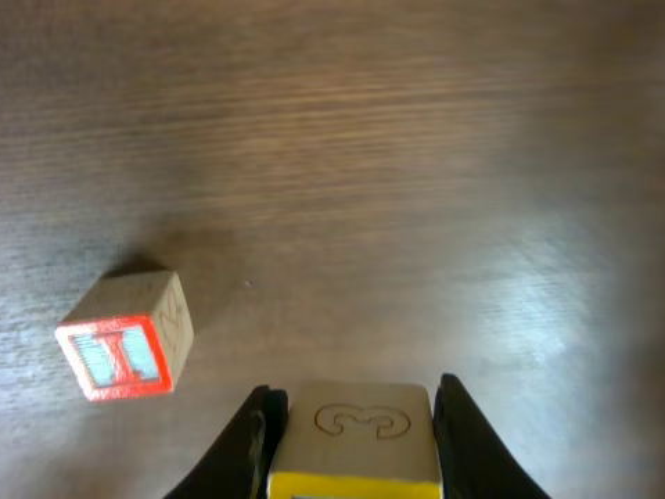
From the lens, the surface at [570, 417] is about 20.9 cm away.
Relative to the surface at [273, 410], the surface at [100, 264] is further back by 8.1 cm.
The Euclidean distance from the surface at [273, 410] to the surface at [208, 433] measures 13.6 cm.
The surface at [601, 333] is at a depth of 18.9 cm.
